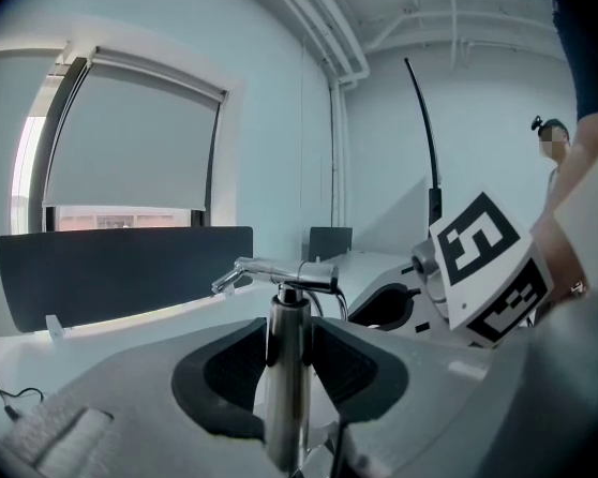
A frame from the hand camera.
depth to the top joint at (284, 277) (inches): 3.5
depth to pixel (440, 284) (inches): 4.0
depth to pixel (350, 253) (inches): 57.8
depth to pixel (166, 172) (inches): 21.6
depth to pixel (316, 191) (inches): 48.3
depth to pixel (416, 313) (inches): 4.6
